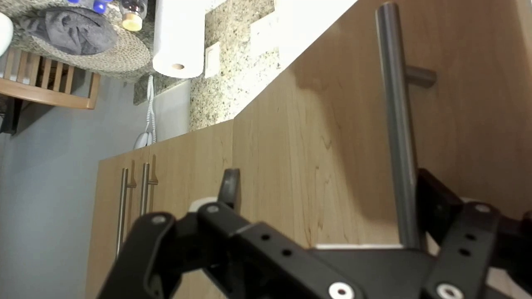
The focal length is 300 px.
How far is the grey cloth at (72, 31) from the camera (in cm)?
94.1
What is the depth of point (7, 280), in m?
2.547
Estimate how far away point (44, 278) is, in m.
1.987
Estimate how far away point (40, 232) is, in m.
2.152
